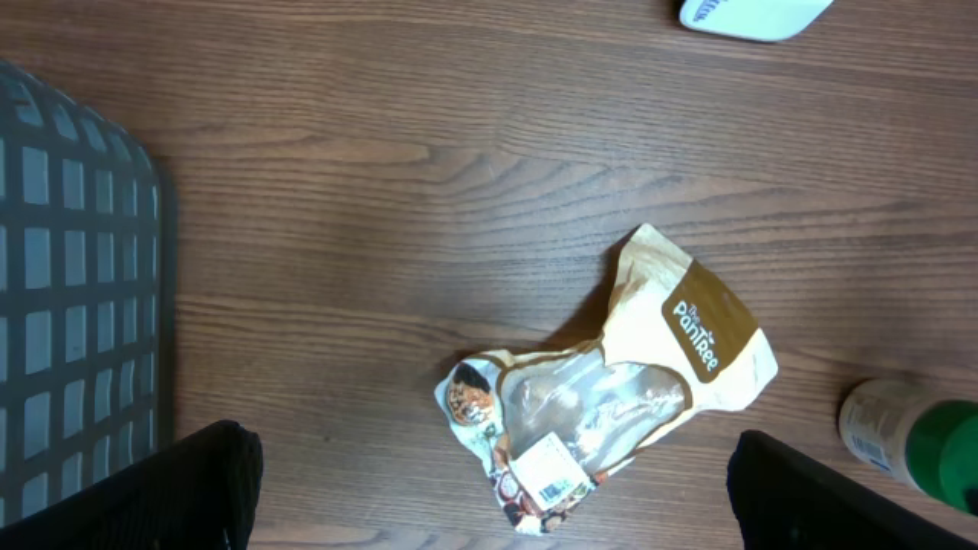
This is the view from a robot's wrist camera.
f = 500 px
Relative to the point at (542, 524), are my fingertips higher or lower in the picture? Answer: The fingertips are higher in the picture.
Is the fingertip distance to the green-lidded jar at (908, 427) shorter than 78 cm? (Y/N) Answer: Y
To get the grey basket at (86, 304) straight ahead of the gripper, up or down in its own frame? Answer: For pointing at the grey basket at (86, 304), the required vertical shift in the gripper's own frame is down.
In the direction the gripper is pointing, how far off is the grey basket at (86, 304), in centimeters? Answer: About 14 cm, forward only.
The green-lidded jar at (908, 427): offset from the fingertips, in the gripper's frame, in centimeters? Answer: Move the gripper 27 cm to the right, 16 cm down and 18 cm forward.
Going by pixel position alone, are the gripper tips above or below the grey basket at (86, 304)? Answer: The gripper tips appear below the grey basket at (86, 304) in the 2D image.
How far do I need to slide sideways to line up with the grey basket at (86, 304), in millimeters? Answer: Should be 197 mm to the left.
